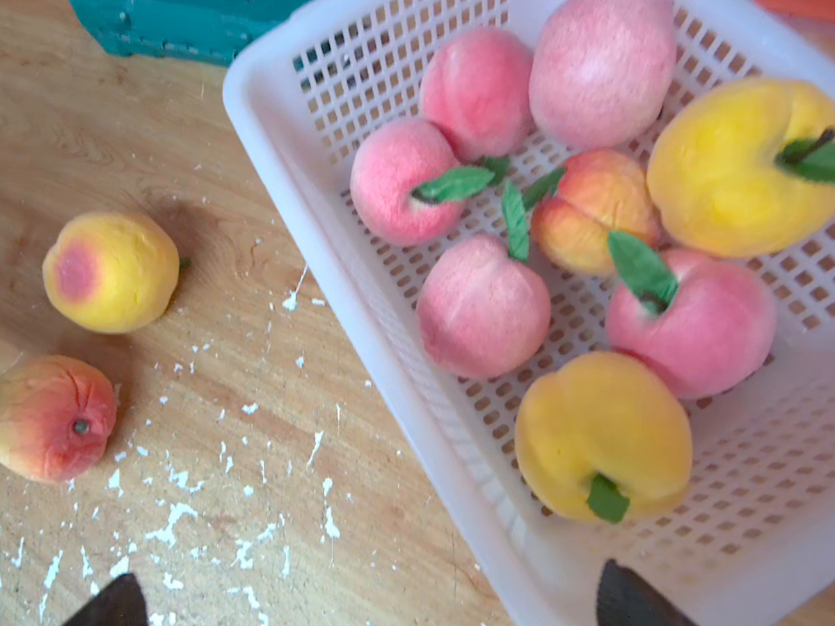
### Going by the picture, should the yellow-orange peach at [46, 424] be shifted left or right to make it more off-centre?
Left

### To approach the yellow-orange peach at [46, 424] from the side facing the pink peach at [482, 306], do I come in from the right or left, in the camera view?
Right

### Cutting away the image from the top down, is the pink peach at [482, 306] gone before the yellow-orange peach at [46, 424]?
Yes

